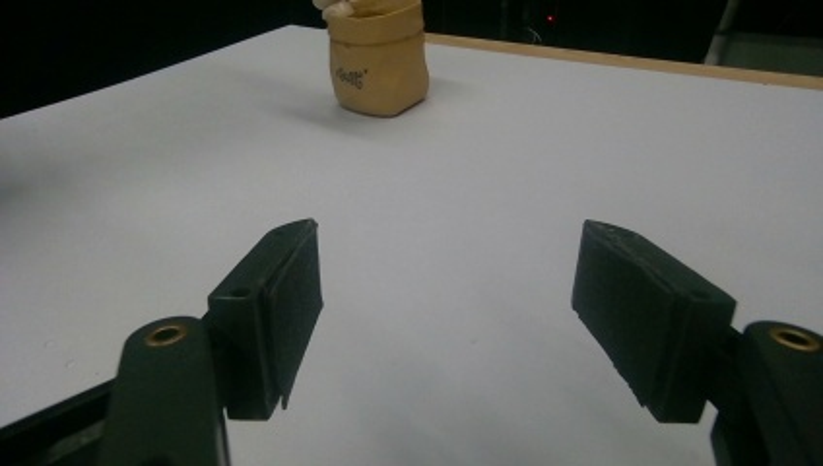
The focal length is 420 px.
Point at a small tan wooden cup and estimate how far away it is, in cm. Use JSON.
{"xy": [379, 68], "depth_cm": 32.0}
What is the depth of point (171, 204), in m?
0.28
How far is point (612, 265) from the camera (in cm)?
8.3
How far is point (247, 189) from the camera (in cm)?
28.2
